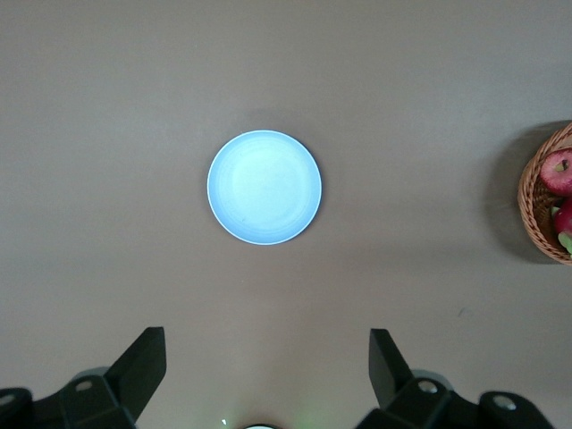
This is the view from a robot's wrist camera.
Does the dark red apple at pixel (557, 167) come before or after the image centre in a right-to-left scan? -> before
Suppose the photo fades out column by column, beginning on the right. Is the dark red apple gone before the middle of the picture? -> yes
